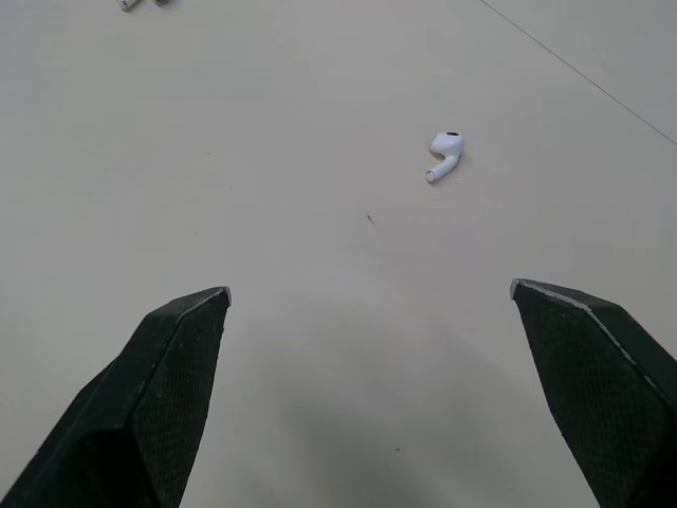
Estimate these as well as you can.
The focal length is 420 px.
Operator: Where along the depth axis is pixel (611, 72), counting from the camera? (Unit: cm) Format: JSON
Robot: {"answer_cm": 24.3}
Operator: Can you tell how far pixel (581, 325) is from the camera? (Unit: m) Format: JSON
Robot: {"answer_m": 0.074}
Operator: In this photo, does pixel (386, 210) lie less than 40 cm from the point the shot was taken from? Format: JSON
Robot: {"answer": true}
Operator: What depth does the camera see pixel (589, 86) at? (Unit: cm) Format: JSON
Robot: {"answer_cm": 23.6}
